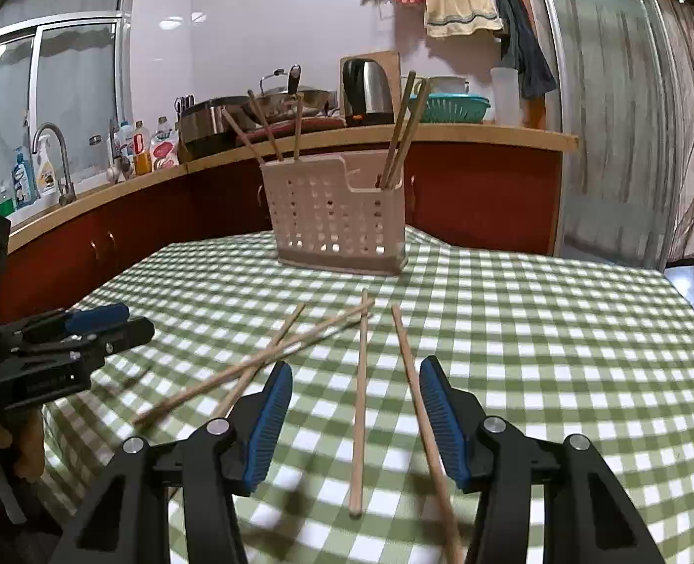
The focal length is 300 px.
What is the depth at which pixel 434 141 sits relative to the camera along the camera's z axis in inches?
22.81

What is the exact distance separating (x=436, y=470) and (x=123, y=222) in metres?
0.954

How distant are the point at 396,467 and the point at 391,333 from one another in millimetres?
133

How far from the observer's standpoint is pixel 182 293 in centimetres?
38.5

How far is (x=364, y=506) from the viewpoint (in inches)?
5.03

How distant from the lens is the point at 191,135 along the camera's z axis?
3.094 ft

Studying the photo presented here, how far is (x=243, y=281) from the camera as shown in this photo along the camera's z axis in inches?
15.66

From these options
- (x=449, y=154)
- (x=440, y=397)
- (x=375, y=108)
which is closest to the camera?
(x=440, y=397)

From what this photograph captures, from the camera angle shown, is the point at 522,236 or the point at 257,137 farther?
the point at 257,137

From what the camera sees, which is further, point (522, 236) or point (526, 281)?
point (522, 236)

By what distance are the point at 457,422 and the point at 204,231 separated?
1.091 meters

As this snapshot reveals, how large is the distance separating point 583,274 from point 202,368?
0.461 m

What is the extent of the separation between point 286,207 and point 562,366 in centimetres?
35.7

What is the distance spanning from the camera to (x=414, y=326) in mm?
269

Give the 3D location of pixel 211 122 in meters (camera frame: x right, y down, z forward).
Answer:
(-0.503, -0.591, 0.931)

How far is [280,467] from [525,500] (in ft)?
0.486

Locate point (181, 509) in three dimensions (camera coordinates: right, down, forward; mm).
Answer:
(-100, 134, 121)

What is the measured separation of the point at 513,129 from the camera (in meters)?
0.491

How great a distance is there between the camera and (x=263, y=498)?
134mm

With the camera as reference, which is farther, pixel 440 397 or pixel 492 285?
pixel 492 285

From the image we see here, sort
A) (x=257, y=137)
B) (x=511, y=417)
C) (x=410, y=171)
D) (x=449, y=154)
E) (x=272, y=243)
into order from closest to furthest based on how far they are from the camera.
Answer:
(x=511, y=417)
(x=272, y=243)
(x=449, y=154)
(x=410, y=171)
(x=257, y=137)

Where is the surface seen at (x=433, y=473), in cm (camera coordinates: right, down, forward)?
(4.7, 10.3, 13.5)

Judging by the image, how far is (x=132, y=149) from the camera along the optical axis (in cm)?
100.3
